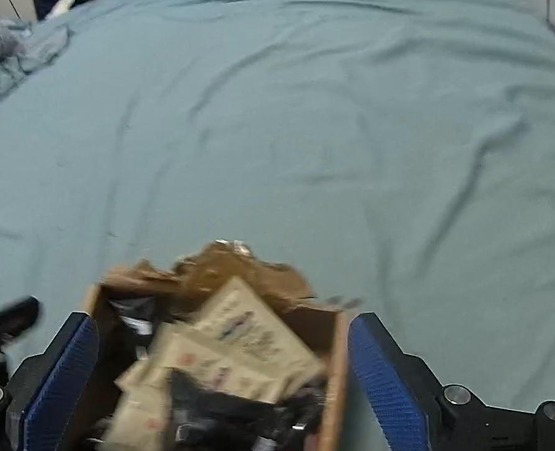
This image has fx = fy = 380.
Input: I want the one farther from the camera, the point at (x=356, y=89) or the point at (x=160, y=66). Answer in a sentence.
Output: The point at (x=160, y=66) is farther.
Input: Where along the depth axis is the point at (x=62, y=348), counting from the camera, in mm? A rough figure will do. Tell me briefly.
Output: Looks like 85 millimeters.
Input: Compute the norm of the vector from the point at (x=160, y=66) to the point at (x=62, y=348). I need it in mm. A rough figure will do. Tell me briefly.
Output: Best guess: 584 millimeters.
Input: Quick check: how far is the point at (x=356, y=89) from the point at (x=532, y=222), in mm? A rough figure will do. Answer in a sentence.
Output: My estimate is 263 millimeters.
